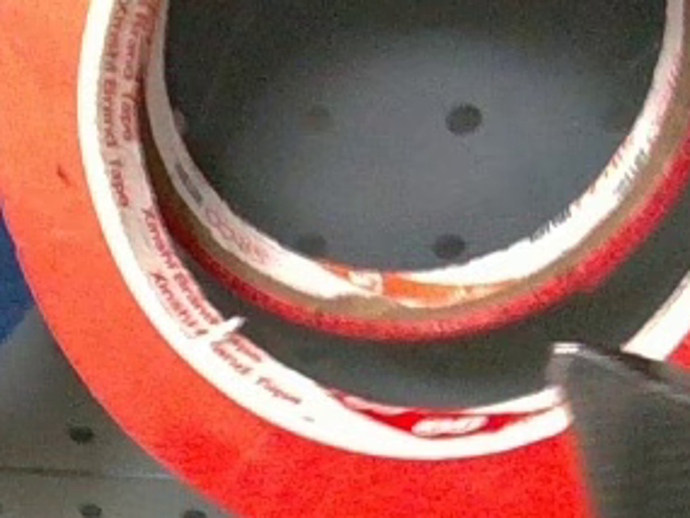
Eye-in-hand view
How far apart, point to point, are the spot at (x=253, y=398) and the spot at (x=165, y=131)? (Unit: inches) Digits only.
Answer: 1.8
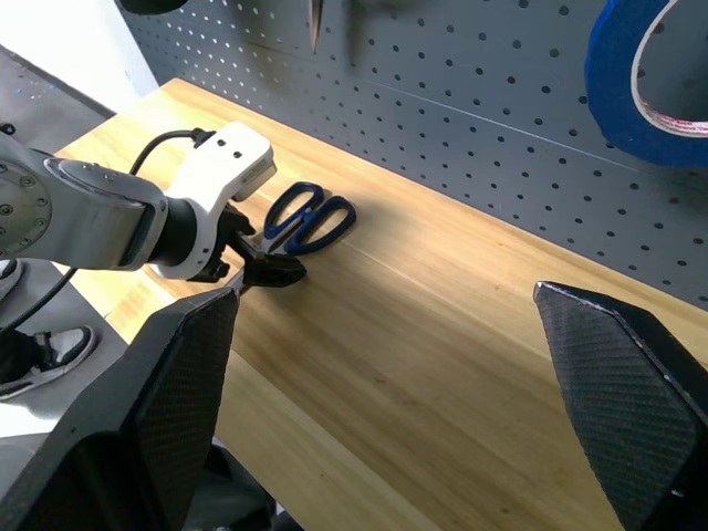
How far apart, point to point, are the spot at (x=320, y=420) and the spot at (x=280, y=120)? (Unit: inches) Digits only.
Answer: 15.1
